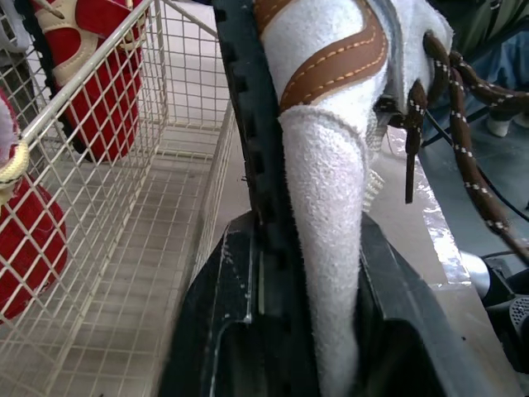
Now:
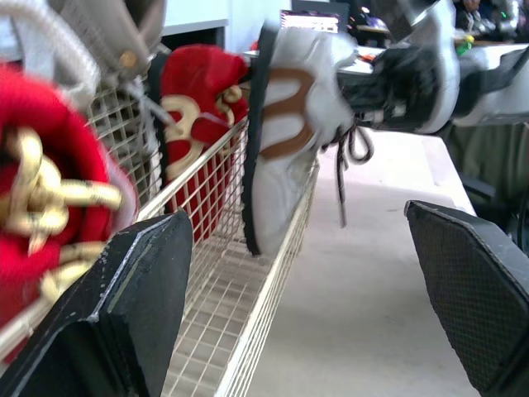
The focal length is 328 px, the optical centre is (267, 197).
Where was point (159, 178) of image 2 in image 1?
[45, 85]
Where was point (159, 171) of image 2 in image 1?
[44, 77]
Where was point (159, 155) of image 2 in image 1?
[38, 55]
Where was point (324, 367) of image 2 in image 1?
hidden
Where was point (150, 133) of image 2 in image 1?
[14, 21]
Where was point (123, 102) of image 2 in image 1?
out of view
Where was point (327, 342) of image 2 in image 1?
hidden
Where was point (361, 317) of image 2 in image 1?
hidden
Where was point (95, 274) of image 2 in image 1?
on the gripper
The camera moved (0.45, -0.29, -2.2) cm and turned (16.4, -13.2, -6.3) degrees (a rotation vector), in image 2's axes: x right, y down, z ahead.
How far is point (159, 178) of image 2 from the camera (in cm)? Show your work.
In image 1: (45, 85)
Lens distortion: small
Without the rotation = (45, 85) rotated by (-16.4, 13.2, 6.3) degrees = (157, 174)
Parallax in y = 174 − 178 = -4 px, too small to triangulate
Depth ≈ 28.0 cm
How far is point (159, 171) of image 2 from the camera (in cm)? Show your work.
In image 1: (44, 77)
Lens distortion: small
Without the rotation = (44, 77) rotated by (-16.4, 13.2, 6.3) degrees = (158, 167)
Parallax in y = 167 − 171 = -4 px, too small to triangulate
Depth ≈ 27.7 cm
